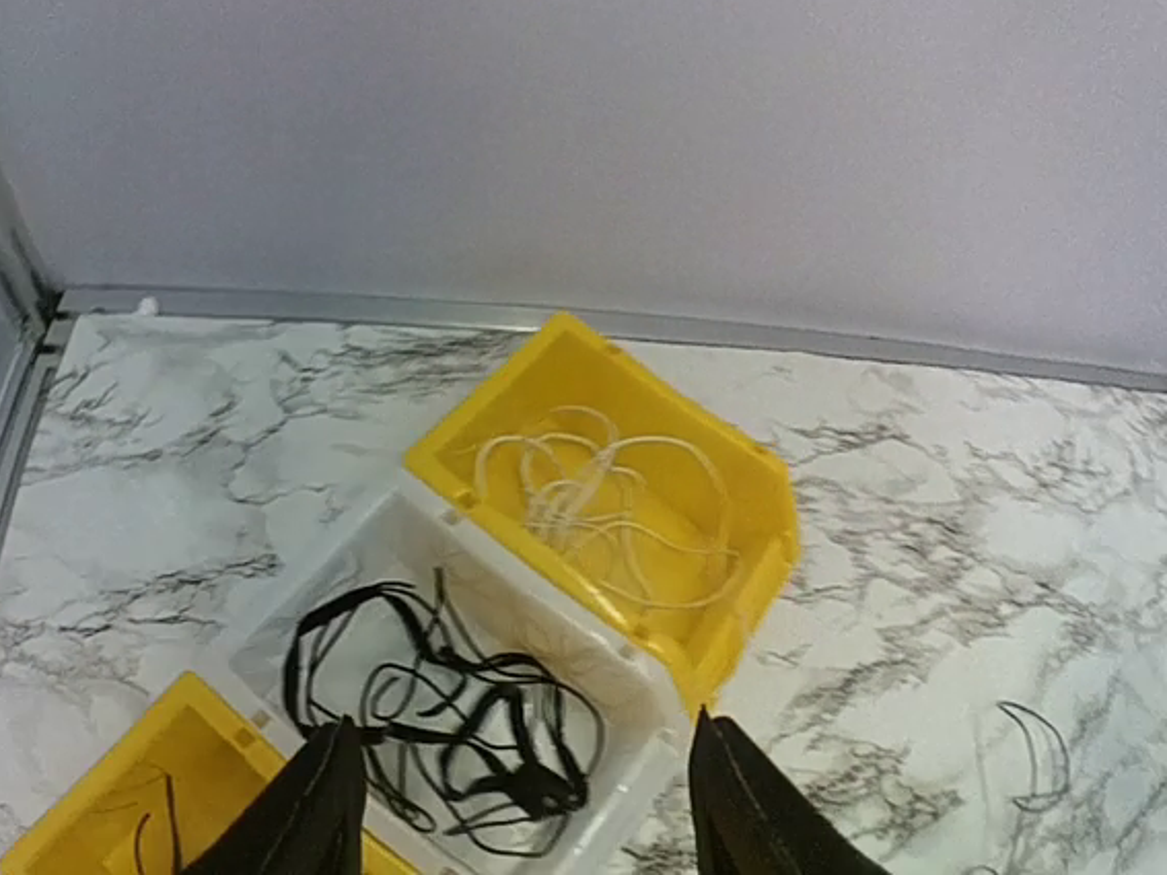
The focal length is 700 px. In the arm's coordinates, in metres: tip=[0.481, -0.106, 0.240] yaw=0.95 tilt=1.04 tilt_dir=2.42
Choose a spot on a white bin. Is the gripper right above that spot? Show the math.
White bin: pixel (400, 534)
Where the gripper would land: (445, 795)
Error right in the image ~ -0.026 m
Error up in the image ~ 0.113 m
Image right, in the arm's axes = (cos(yaw), sin(yaw)) = (cos(0.95), sin(0.95)) = (0.582, 0.813)
Image up, in the arm's axes = (-sin(yaw), cos(yaw)) = (-0.813, 0.582)
Move = error right * image right + error up * image up = -0.026 * (0.582, 0.813) + 0.113 * (-0.813, 0.582) = (-0.107, 0.045) m
Target = tip + move = (0.481, -0.106) + (-0.107, 0.045) = (0.374, -0.061) m
Distance to move = sqrt((-0.107)**2 + 0.045**2) = 0.116 m
Lined up (within 0.02 m)? 0.116 >= 0.02, so no
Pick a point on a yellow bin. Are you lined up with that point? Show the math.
Yellow bin: pixel (564, 365)
Where the gripper would land: (445, 795)
Error right in the image ~ 0.049 m
Error up in the image ~ 0.203 m
Image right, in the arm's axes = (cos(yaw), sin(yaw)) = (cos(0.95), sin(0.95)) = (0.582, 0.813)
Image up, in the arm's axes = (-sin(yaw), cos(yaw)) = (-0.813, 0.582)
Move = error right * image right + error up * image up = 0.049 * (0.582, 0.813) + 0.203 * (-0.813, 0.582) = (-0.137, 0.158) m
Target = tip + move = (0.481, -0.106) + (-0.137, 0.158) = (0.344, 0.052) m
Distance to move = sqrt((-0.137)**2 + 0.158**2) = 0.209 m
Lined up (within 0.02 m)? 0.209 >= 0.02, so no
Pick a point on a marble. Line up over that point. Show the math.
Marble: pixel (982, 567)
Where the gripper would land: (445, 795)
Error right in the image ~ 0.356 m
Error up in the image ~ 0.116 m
Image right, in the arm's axes = (cos(yaw), sin(yaw)) = (cos(0.95), sin(0.95)) = (0.582, 0.813)
Image up, in the arm's axes = (-sin(yaw), cos(yaw)) = (-0.813, 0.582)
Move = error right * image right + error up * image up = 0.356 * (0.582, 0.813) + 0.116 * (-0.813, 0.582) = (0.113, 0.357) m
Target = tip + move = (0.481, -0.106) + (0.113, 0.357) = (0.594, 0.251) m
Distance to move = sqrt(0.113**2 + 0.357**2) = 0.374 m
Lined up before moving (within 0.02 m)? 0.374 >= 0.02, so no
